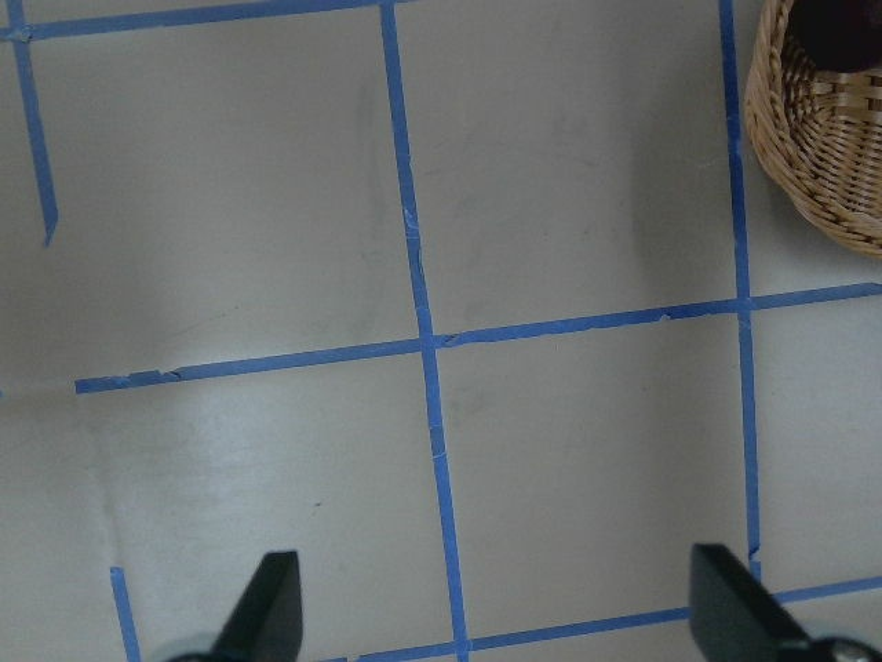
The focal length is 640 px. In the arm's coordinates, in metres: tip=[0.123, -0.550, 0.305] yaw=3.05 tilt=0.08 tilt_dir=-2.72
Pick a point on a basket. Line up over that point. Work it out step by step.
Basket: at (813, 120)
Going straight down, the gripper lands at: (434, 386)
Error right in the image ≈ 0.267 m
Error up in the image ≈ 0.182 m
Image right, in the arm's axes = (cos(yaw), sin(yaw)) = (cos(3.05), sin(3.05)) = (-0.996, 0.091)
Image up, in the arm's axes = (-sin(yaw), cos(yaw)) = (-0.091, -0.996)
Move = error right * image right + error up * image up = 0.267 * (-0.996, 0.091) + 0.182 * (-0.091, -0.996) = (-0.282, -0.157) m
Goal = tip + move = (0.123, -0.550) + (-0.282, -0.157) = (-0.159, -0.707) m
Distance to move = sqrt((-0.282)^2 + (-0.157)^2) = 0.323 m
Lined up before moving (within 0.02 m)? 0.323 >= 0.02, so no
